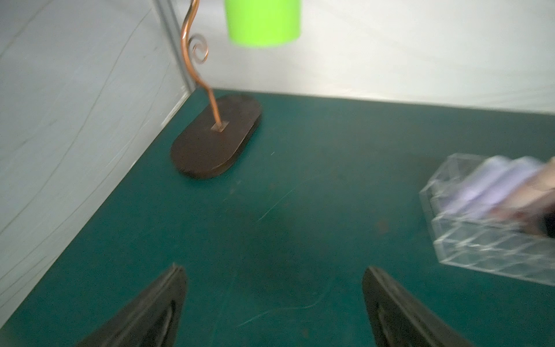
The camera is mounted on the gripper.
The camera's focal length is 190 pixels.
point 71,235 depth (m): 0.278
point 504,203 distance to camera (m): 0.200
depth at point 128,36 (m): 0.328
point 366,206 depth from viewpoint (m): 0.270
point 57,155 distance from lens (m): 0.259
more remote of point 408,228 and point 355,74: point 355,74
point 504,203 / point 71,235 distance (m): 0.536
